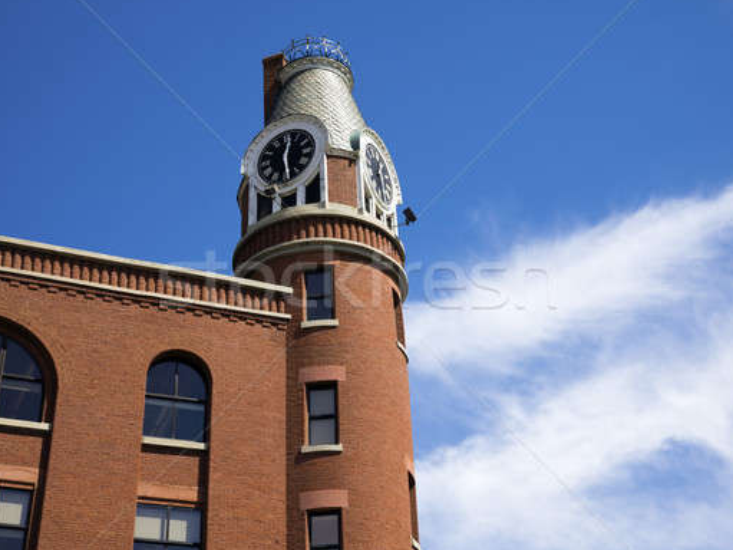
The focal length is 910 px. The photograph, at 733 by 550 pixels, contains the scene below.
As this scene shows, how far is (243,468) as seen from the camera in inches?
1099

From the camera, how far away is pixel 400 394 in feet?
103

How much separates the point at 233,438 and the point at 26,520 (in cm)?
645

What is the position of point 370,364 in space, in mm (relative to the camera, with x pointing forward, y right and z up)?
(30460, 142, -2985)

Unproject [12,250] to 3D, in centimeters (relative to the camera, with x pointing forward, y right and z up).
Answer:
(2809, -1101, 76)

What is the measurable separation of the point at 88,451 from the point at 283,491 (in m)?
6.03

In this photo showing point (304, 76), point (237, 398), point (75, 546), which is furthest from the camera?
point (304, 76)

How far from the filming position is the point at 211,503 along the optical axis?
26.8 metres

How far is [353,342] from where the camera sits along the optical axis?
100 ft

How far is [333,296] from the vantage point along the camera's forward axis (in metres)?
31.7

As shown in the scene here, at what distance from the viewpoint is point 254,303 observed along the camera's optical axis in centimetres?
3127

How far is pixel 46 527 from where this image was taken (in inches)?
962

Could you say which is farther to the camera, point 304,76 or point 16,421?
point 304,76

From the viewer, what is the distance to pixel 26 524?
24675 mm

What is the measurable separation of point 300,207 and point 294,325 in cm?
469

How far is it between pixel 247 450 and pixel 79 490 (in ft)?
17.3

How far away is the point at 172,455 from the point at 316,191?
11.9 meters

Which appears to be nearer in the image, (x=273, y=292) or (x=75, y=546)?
(x=75, y=546)

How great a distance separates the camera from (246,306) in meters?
31.1

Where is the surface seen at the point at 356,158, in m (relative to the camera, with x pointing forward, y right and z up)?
(35.14, -0.39, 4.50)

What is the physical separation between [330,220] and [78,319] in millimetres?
9776

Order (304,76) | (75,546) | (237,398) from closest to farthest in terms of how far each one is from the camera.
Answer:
(75,546), (237,398), (304,76)

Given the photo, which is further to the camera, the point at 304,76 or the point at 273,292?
the point at 304,76
